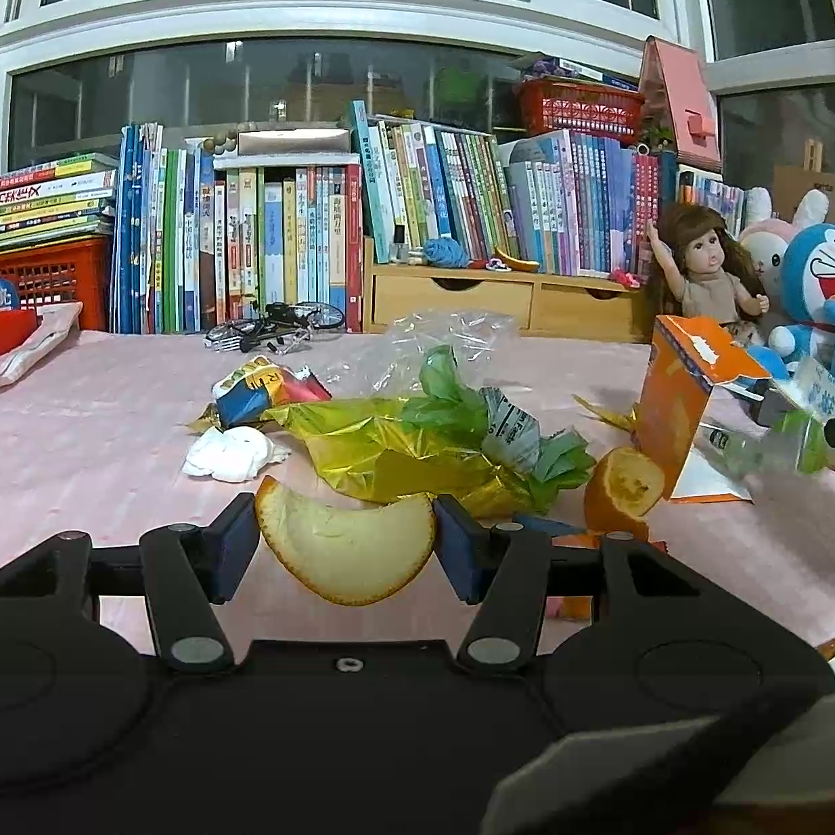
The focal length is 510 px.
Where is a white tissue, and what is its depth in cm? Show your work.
Pixel: (233, 455)
Edges: (232, 483), (241, 426)
Size in pixels = sqrt((241 - 232)**2 + (483 - 426)**2) = 58 px
Physical size ~ 3.4 cm
Depth = focal length * physical size / size in pixels = 510 * 3.4 / 58 = 29.9 cm
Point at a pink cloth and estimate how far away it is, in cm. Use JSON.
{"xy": [82, 445], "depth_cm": 32.9}
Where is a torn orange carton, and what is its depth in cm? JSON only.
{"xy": [695, 356], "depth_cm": 27.2}
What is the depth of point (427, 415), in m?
0.245
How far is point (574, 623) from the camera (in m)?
0.187
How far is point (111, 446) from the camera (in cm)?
33.1
